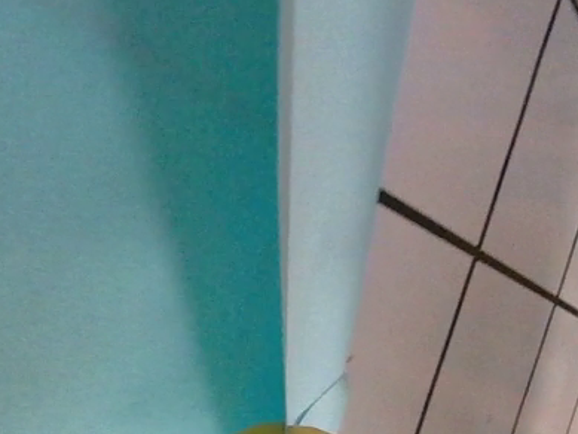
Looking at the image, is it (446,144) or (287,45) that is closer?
(287,45)

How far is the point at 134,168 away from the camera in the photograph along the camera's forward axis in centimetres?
9.8

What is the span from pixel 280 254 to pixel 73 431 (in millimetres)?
55

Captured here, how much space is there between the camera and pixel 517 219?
22.3 cm

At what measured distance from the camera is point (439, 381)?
0.20m

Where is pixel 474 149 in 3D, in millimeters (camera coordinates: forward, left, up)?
(186, -58, 21)

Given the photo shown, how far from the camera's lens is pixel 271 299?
5.12 inches

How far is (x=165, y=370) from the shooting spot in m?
0.11

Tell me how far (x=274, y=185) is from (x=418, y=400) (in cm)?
10.7

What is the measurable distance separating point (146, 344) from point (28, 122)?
45 millimetres

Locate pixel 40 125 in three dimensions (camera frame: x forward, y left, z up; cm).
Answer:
(8.6, 3.6, 1.3)

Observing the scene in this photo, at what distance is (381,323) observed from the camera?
6.54 inches

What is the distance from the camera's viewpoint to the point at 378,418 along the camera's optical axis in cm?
17.6

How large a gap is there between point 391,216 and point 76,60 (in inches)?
3.76

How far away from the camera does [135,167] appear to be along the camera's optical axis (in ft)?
0.32

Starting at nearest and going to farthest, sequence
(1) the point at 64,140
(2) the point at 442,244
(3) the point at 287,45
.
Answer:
(1) the point at 64,140 < (3) the point at 287,45 < (2) the point at 442,244

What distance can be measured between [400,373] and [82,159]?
0.412 ft

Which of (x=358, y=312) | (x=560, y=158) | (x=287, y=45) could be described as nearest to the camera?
(x=287, y=45)

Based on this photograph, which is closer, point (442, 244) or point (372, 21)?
point (372, 21)

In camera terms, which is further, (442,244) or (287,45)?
(442,244)

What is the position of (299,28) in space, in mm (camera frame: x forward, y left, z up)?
(120, -2, 38)

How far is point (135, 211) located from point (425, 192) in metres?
0.10

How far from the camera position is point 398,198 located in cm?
16.0
